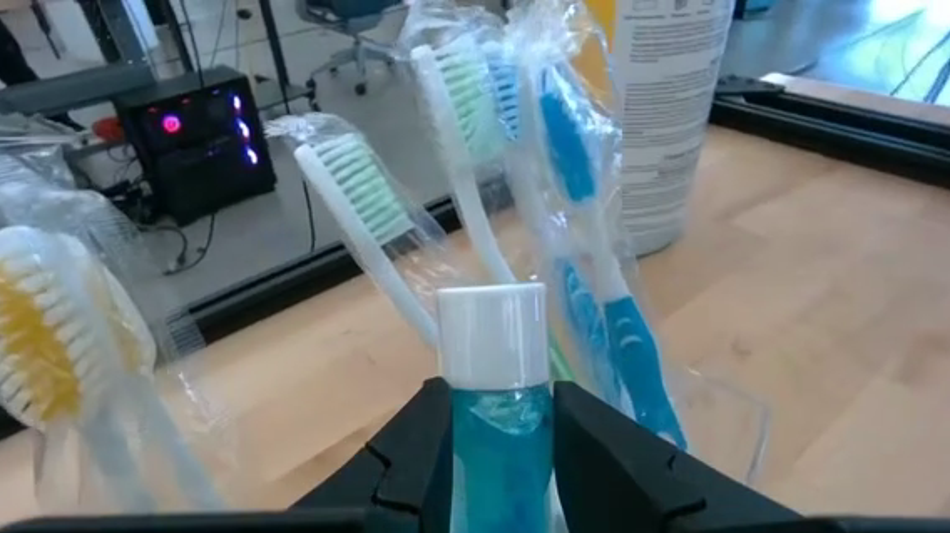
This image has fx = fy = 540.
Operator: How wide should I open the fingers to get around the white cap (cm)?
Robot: About 2.0 cm, judging by the image.
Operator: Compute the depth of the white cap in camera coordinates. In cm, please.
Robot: About 10.1 cm from the camera.
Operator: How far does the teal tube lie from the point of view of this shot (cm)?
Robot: It's about 9.9 cm away.
